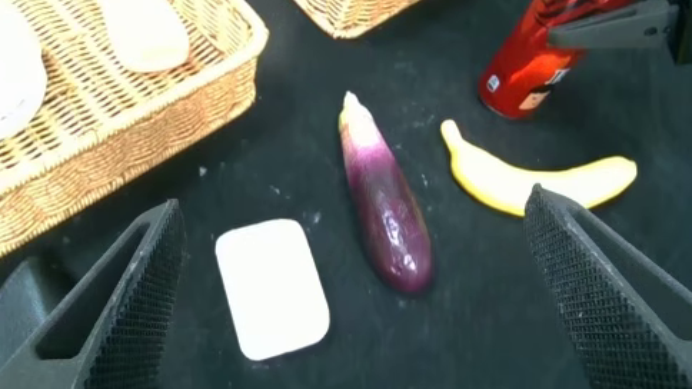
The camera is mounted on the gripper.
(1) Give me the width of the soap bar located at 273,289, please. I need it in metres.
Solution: 0.059 metres
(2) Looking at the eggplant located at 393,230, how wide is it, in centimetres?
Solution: 4.0 centimetres
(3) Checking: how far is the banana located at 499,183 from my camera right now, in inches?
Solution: 14.4 inches
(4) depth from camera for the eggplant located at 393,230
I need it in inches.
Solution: 12.5 inches
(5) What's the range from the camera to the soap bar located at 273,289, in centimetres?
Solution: 29.5 centimetres
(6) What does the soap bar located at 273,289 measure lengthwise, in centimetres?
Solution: 8.5 centimetres
